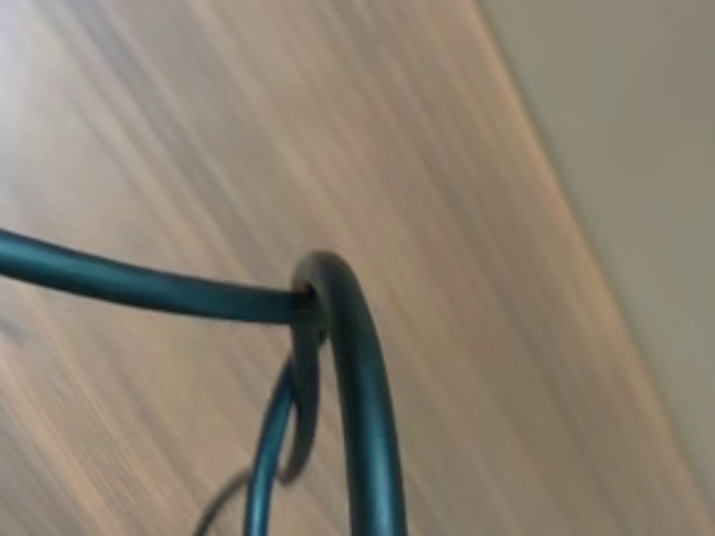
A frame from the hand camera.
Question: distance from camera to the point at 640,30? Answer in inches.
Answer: 18.7 in.

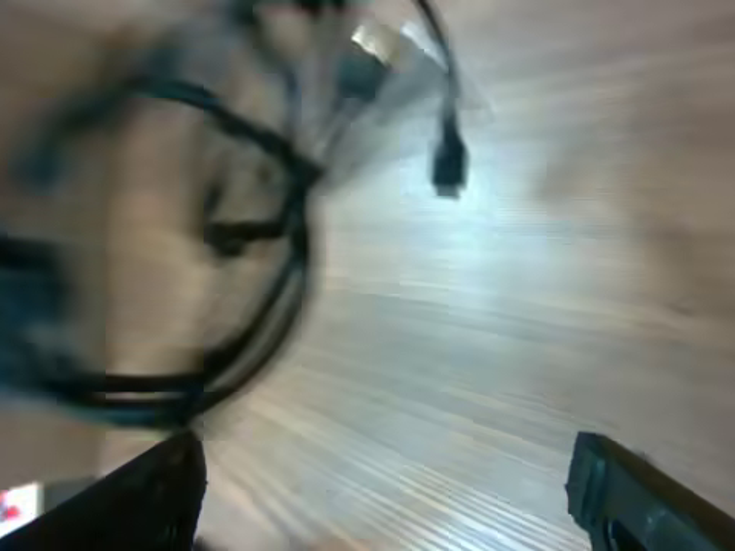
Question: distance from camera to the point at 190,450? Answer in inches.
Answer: 3.5 in.

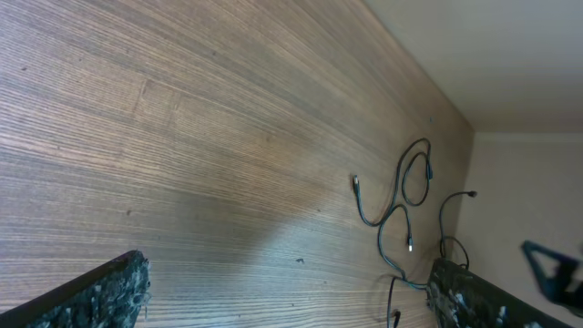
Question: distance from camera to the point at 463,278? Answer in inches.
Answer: 3.1 in.

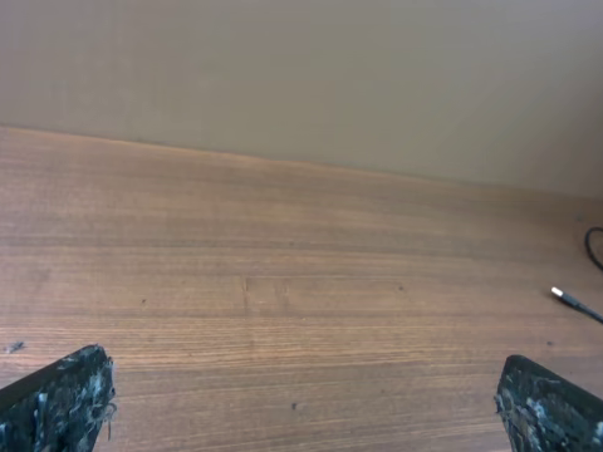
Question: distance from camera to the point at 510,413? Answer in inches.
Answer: 3.5 in.

